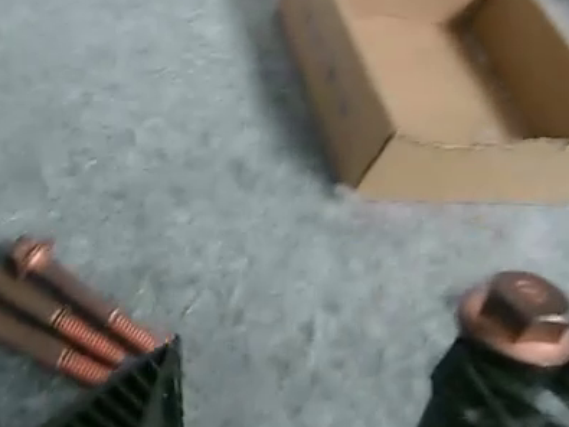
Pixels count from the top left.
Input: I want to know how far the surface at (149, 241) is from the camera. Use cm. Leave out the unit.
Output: 23.3
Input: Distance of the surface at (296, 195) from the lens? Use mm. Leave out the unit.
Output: 265
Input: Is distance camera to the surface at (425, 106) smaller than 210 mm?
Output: no
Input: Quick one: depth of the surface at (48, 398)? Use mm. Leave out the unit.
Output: 194
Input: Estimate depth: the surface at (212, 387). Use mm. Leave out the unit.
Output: 213
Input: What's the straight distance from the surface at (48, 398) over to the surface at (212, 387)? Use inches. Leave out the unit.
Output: 2.1
